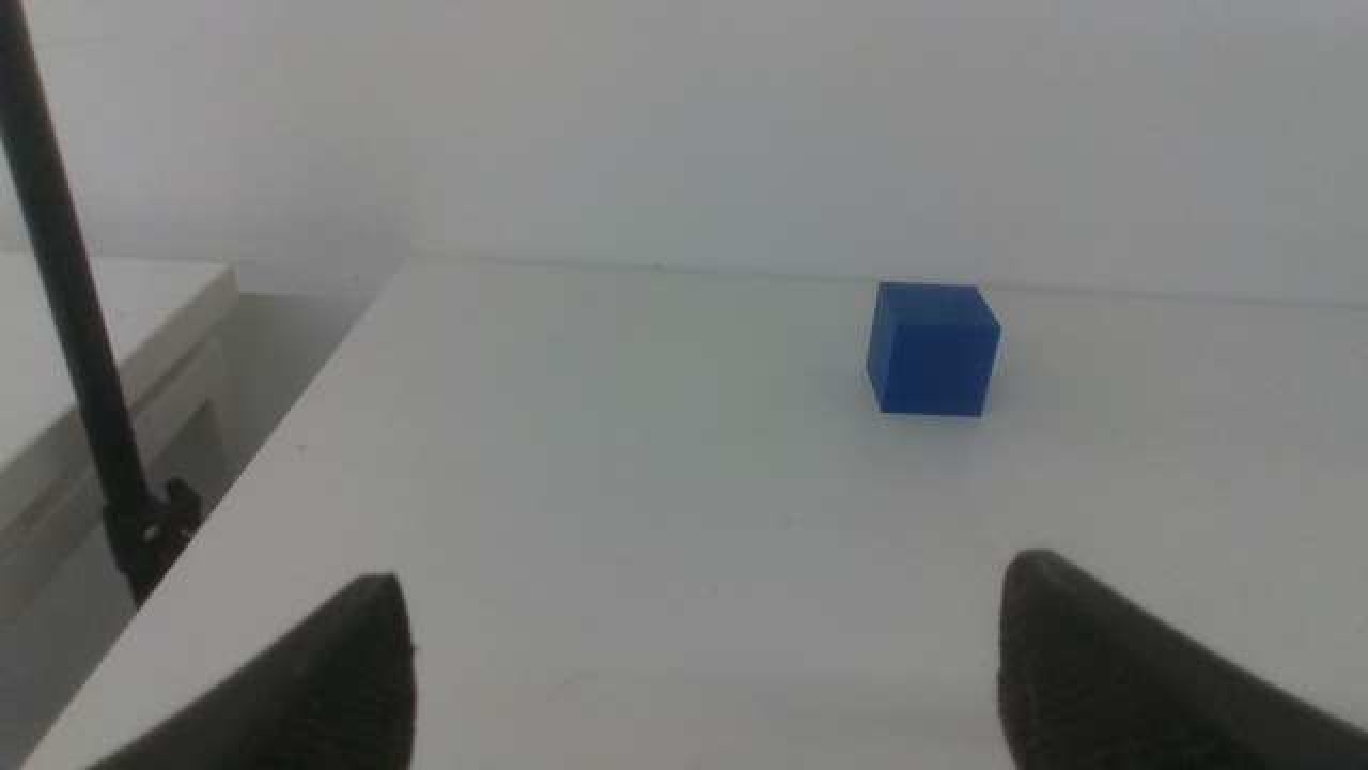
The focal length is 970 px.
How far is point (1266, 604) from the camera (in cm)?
37.2
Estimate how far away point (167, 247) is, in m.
0.664
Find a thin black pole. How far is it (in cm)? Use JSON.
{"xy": [75, 321], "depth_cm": 42.9}
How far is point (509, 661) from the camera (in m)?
0.338
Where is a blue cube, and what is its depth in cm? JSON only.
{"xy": [935, 347], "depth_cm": 46.7}
